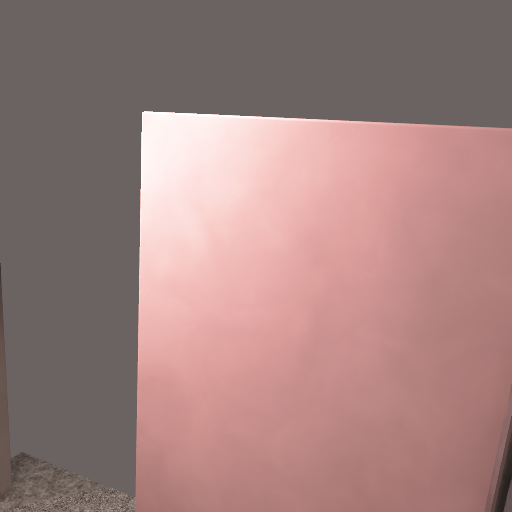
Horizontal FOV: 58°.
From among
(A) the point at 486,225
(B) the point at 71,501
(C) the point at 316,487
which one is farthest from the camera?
(B) the point at 71,501

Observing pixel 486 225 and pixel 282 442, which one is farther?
pixel 282 442

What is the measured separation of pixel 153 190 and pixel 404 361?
1.097 meters

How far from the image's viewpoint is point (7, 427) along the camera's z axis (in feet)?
9.780

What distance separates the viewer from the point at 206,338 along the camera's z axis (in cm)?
179.3

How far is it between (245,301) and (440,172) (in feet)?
2.606

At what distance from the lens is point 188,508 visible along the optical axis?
198.5cm

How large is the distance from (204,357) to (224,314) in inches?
8.25

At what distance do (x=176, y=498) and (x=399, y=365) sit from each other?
3.865 ft

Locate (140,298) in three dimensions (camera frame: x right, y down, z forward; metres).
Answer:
(-0.473, 0.174, 1.880)

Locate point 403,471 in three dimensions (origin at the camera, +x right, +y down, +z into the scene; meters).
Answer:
(0.510, 0.745, 1.585)

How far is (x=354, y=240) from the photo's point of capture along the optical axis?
1.506 meters

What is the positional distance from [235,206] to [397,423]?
36.83 inches

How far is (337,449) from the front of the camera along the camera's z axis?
5.463 ft

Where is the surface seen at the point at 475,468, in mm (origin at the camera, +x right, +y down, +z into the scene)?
(713, 690, 1490)

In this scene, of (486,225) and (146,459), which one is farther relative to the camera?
(146,459)

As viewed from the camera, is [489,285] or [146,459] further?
[146,459]

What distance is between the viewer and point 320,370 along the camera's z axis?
1.635m

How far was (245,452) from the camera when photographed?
1.820 m

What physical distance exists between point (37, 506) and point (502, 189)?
3.238 meters

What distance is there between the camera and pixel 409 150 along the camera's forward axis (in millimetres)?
1394

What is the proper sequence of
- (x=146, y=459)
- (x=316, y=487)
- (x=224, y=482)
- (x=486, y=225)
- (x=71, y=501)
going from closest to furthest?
1. (x=486, y=225)
2. (x=316, y=487)
3. (x=224, y=482)
4. (x=146, y=459)
5. (x=71, y=501)

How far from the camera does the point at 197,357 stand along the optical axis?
1.825 meters
